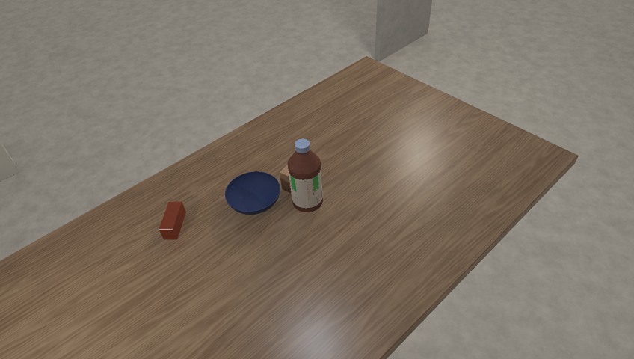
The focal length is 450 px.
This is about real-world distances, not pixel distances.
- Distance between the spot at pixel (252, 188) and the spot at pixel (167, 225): 207 mm
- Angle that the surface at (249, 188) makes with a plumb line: 51 deg
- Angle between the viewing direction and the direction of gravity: 45 deg
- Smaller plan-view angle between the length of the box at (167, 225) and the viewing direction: 5 deg
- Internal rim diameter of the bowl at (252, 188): 121 mm
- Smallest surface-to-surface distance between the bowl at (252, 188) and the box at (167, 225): 97 mm
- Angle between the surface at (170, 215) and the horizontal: 0 deg
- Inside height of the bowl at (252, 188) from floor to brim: 41 mm
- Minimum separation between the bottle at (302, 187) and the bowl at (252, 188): 24 mm
